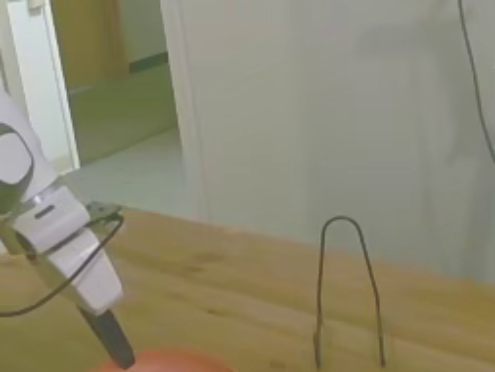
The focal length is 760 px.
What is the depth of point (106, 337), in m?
0.828
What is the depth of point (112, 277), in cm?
74.5
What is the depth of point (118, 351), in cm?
83.8
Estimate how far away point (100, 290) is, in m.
0.738
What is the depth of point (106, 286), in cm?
74.1
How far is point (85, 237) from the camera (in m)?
0.745
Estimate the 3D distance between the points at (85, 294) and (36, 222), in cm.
8.7
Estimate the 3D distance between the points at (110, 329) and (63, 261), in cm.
14.0
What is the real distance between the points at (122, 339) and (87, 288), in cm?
13.4
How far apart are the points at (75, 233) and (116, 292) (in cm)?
7.0
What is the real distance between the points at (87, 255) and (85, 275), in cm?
1.9
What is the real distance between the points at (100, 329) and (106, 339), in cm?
1.4
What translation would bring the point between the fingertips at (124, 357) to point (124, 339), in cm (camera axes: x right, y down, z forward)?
0.1, -2.3, -1.1
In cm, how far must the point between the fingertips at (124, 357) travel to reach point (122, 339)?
2.6
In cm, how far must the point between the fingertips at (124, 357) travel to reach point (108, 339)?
3.6
